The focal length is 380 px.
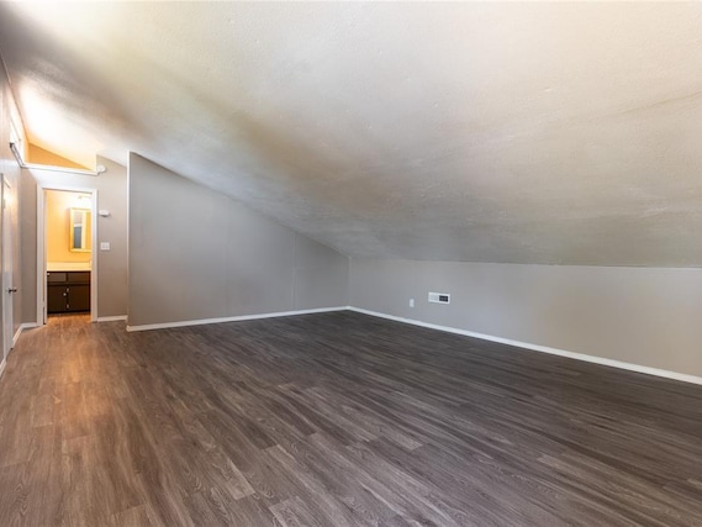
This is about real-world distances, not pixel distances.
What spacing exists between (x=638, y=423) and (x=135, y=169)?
20.1 ft

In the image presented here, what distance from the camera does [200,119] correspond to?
339 centimetres

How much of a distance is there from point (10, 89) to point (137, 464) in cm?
430

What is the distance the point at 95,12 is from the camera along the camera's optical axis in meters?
2.25

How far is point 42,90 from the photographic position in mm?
3800

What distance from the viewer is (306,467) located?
2.01 metres

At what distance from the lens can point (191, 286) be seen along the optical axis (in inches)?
223

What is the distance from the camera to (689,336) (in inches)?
139

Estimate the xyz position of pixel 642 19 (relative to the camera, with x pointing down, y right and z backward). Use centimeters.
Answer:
(-97, 116, -153)

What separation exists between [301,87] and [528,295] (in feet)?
11.9

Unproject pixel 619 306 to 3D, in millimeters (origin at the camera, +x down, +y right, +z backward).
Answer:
(444, 2755, -3935)

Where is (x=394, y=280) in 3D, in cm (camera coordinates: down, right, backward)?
(30, 73, -644)

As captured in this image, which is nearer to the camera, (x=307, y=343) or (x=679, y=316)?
(x=679, y=316)

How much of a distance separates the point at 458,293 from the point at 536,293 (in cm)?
109

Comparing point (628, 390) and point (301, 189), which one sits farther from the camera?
point (301, 189)

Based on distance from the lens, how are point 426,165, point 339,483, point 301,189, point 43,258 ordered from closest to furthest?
point 339,483, point 426,165, point 301,189, point 43,258

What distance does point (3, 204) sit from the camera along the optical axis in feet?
10.9

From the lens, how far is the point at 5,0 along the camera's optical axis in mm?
2379

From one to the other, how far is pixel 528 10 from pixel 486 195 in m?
1.82

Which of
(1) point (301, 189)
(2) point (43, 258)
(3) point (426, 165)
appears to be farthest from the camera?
(2) point (43, 258)

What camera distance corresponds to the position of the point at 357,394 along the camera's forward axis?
3.09 metres

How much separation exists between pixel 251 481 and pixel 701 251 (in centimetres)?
383

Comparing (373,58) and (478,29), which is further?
(373,58)
